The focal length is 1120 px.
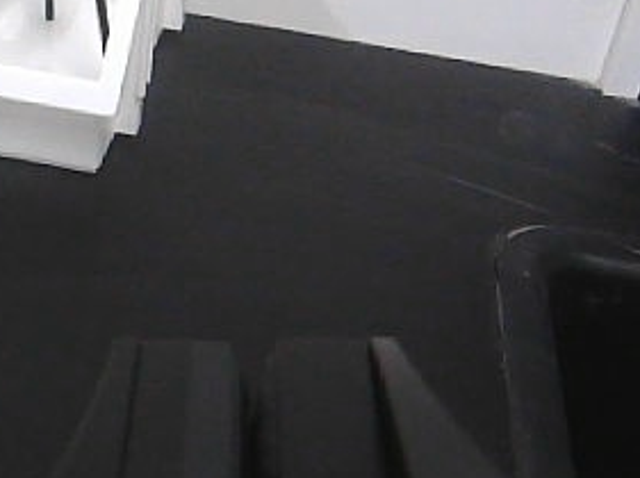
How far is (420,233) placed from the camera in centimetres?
61.3

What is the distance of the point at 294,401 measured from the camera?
4.11 inches

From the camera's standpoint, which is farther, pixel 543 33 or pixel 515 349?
pixel 543 33

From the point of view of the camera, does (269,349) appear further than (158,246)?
No

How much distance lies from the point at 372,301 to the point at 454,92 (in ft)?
0.748

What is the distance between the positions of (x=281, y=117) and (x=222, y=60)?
7.3 centimetres

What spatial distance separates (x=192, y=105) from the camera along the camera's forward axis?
26.77 inches

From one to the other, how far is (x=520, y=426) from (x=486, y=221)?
15.0cm

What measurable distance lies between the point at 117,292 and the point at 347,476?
45.0 centimetres

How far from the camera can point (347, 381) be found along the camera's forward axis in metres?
0.108

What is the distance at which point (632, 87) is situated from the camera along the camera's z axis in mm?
767

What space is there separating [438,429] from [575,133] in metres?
0.644

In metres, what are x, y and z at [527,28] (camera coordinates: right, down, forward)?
(0.140, -0.143, 0.765)

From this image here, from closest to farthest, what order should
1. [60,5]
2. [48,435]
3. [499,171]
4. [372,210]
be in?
1. [48,435]
2. [372,210]
3. [499,171]
4. [60,5]

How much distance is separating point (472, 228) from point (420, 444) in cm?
53.3

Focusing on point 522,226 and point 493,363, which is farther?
point 522,226

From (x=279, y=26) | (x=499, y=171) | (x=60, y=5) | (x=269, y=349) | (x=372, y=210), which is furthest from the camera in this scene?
(x=279, y=26)

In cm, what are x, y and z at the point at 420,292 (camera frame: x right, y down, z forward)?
(5.0, 2.6, 57.4)

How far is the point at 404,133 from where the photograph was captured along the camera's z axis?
69.2 cm

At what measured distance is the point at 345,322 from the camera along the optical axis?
1.801 feet

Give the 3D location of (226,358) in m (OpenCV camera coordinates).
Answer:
(-0.009, 0.012, 0.112)

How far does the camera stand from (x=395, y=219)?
619 millimetres

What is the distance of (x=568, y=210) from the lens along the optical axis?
0.651 meters
